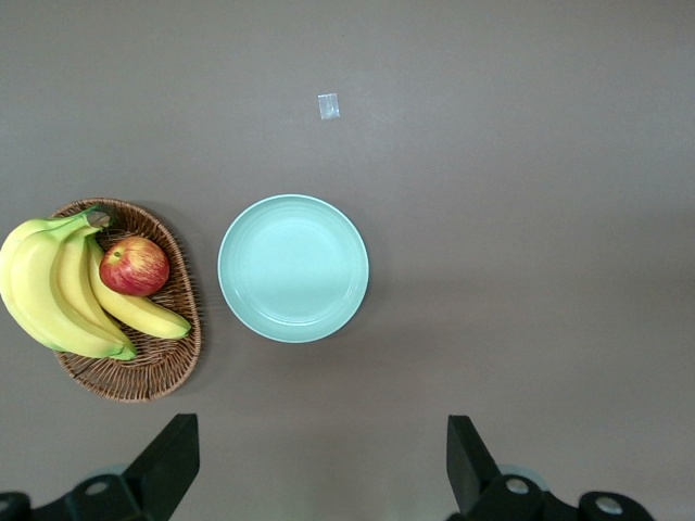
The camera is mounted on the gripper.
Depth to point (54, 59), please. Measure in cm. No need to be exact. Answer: 53
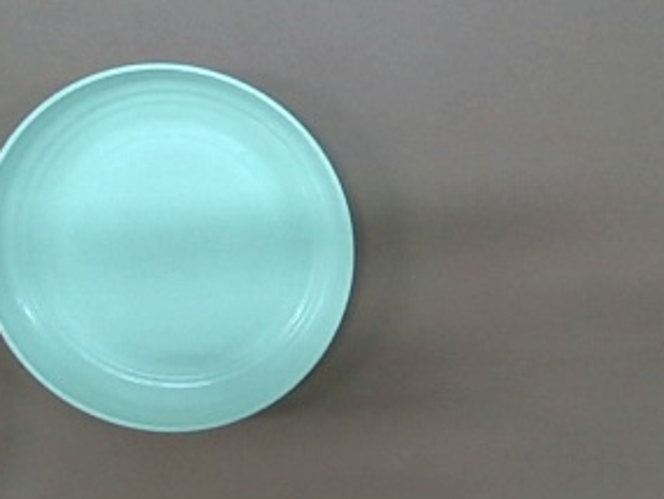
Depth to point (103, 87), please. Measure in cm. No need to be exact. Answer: 46
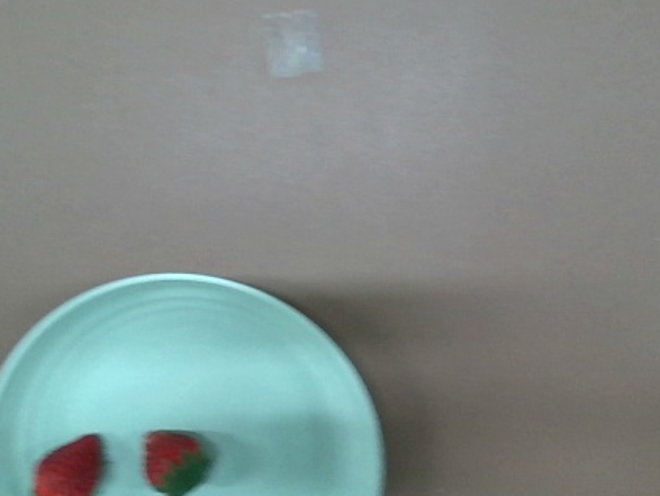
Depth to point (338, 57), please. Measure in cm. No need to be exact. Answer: 30
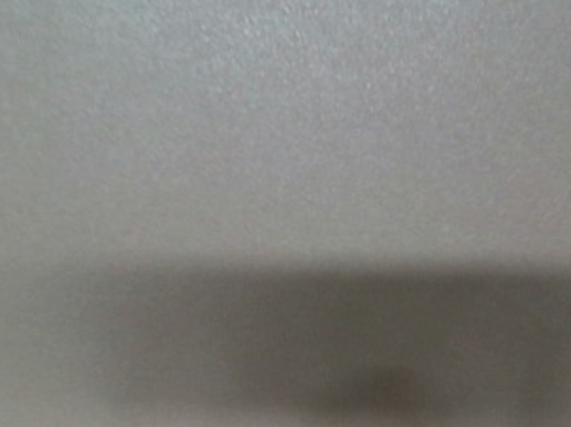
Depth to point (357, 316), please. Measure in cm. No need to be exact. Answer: 15
